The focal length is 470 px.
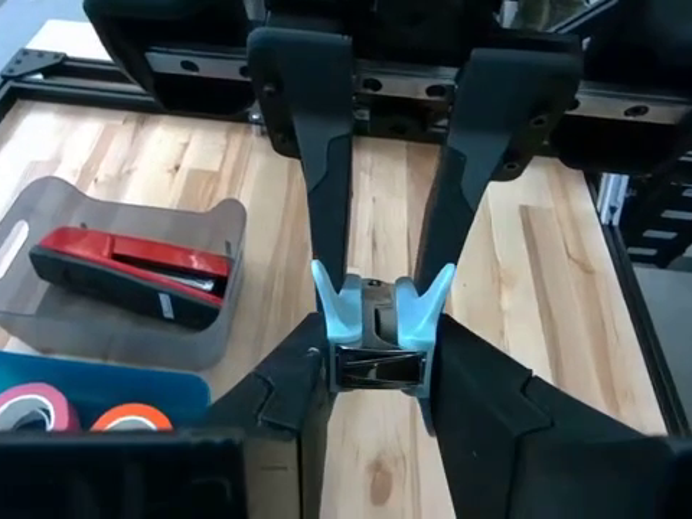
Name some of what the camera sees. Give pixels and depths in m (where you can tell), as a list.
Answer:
- clear grey tray [6, 289]
- red stapler [129, 265]: 0.402 m
- pale blue stapler remover [372, 320]: 0.097 m

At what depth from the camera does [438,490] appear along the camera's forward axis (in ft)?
1.199

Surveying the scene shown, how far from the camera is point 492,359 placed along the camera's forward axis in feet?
0.266

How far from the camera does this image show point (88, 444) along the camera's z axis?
0.034 meters

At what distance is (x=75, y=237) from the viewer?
1.364 ft

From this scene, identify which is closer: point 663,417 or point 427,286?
point 427,286

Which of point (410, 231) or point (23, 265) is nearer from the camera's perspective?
point (23, 265)

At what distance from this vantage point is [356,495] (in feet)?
1.174

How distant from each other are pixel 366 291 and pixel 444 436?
36 mm

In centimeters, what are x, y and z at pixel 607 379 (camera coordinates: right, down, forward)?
(24.2, 11.1, 43.4)

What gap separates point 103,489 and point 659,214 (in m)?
0.899

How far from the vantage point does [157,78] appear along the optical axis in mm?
163

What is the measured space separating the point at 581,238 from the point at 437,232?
0.480 m

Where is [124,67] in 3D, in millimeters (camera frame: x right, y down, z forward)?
(-72, -63, 150)

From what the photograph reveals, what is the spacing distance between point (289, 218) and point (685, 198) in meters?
0.623

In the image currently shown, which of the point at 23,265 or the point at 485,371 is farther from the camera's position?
the point at 23,265

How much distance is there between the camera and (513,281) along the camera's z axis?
1.612ft

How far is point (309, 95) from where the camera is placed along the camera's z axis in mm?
127
